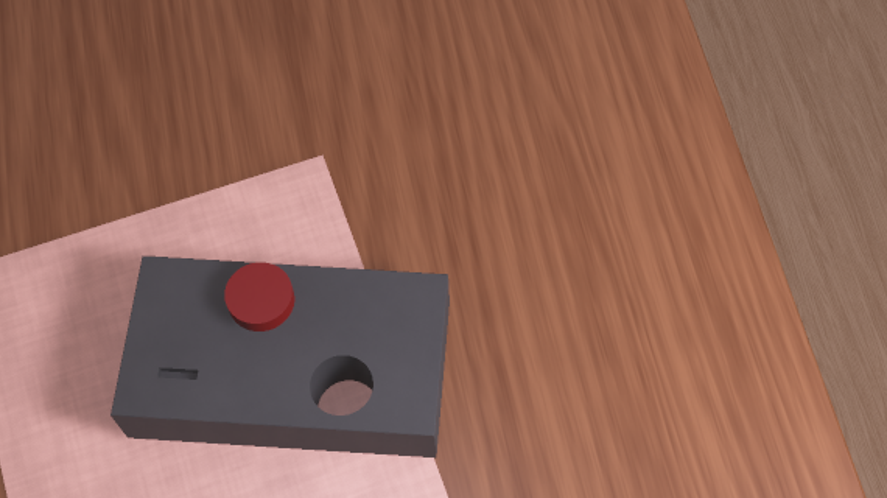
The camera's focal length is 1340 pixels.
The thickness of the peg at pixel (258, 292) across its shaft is 4 centimetres.
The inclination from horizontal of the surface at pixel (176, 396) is 0 deg.
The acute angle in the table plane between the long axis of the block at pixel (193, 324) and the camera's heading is 82 deg.
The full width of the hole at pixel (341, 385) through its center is 4 centimetres.
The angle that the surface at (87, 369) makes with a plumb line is 90 deg.
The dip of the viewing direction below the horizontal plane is 64 deg.
